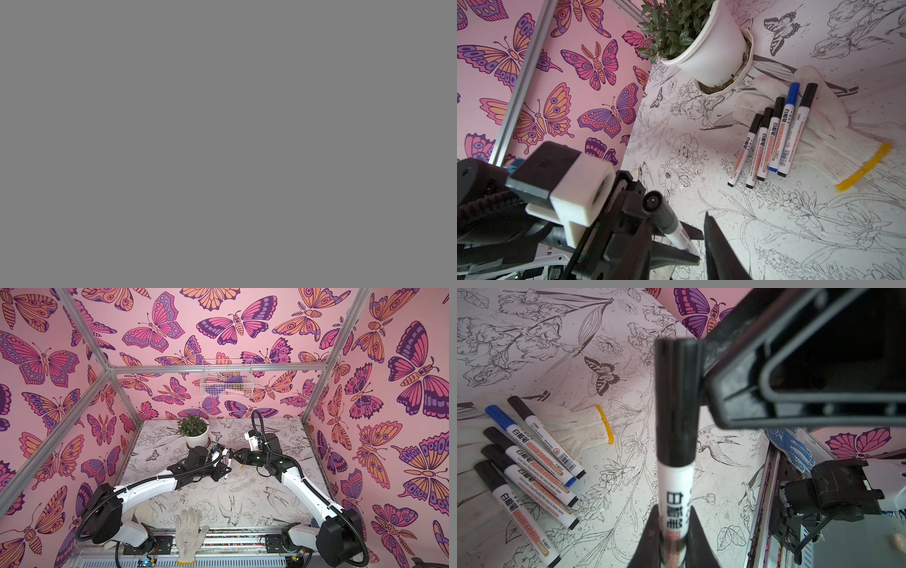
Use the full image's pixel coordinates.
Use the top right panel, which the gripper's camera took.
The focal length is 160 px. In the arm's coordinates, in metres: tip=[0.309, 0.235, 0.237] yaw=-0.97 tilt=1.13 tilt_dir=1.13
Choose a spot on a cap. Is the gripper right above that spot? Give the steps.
Cap: at (663, 212)
Going straight down, the gripper lands at: (787, 221)
Gap right in the picture: about -0.003 m
Gap up in the picture: about 0.007 m
Picture right, in the arm's axes = (cos(yaw), sin(yaw)) = (cos(-0.97), sin(-0.97)) = (0.565, -0.825)
Picture up, in the arm's axes = (-sin(yaw), cos(yaw)) = (0.825, 0.565)
Move = gap right * picture right + gap up * picture up = -0.003 * (0.565, -0.825) + 0.007 * (0.825, 0.565) = (0.004, 0.006) m
Target = tip + move = (0.309, 0.235) + (0.004, 0.006) = (0.313, 0.241) m
Distance to move = sqrt(0.004^2 + 0.006^2) = 0.007 m
Lined up (within 0.02 m)? 0.007 < 0.02, so yes
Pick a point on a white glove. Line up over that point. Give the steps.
White glove: at (836, 145)
Going straight down, the gripper lands at: (787, 221)
Gap right in the picture: about 0.081 m
Gap up in the picture: about 0.089 m
Picture right, in the arm's axes = (cos(yaw), sin(yaw)) = (cos(-0.97), sin(-0.97)) = (0.565, -0.825)
Picture up, in the arm's axes = (-sin(yaw), cos(yaw)) = (0.825, 0.565)
Move = gap right * picture right + gap up * picture up = 0.081 * (0.565, -0.825) + 0.089 * (0.825, 0.565) = (0.119, -0.017) m
Target = tip + move = (0.309, 0.235) + (0.119, -0.017) = (0.428, 0.218) m
Distance to move = sqrt(0.119^2 + (-0.017)^2) = 0.120 m
Lined up before moving (within 0.02 m)? 0.120 >= 0.02, so no
